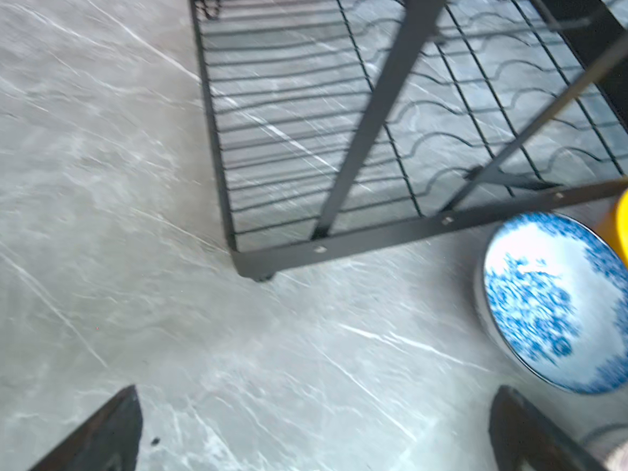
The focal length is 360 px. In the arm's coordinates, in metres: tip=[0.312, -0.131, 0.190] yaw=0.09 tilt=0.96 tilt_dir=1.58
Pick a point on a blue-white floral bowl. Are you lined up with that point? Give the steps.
Blue-white floral bowl: at (557, 300)
Going straight down, the gripper lands at: (282, 409)
Error right in the image ≈ 0.214 m
Error up in the image ≈ 0.070 m
Image right, in the arm's axes = (cos(yaw), sin(yaw)) = (cos(0.09), sin(0.09)) = (0.996, 0.090)
Image up, in the arm's axes = (-sin(yaw), cos(yaw)) = (-0.090, 0.996)
Move = error right × image right + error up × image up = 0.214 × (0.996, 0.090) + 0.070 × (-0.090, 0.996) = (0.207, 0.089) m
Goal = tip + move = (0.312, -0.131) + (0.207, 0.089) = (0.519, -0.042) m
Length of the move = √(0.207² + 0.089²) = 0.225 m
Lined up (within 0.02 m)? 0.225 ≥ 0.02, so no
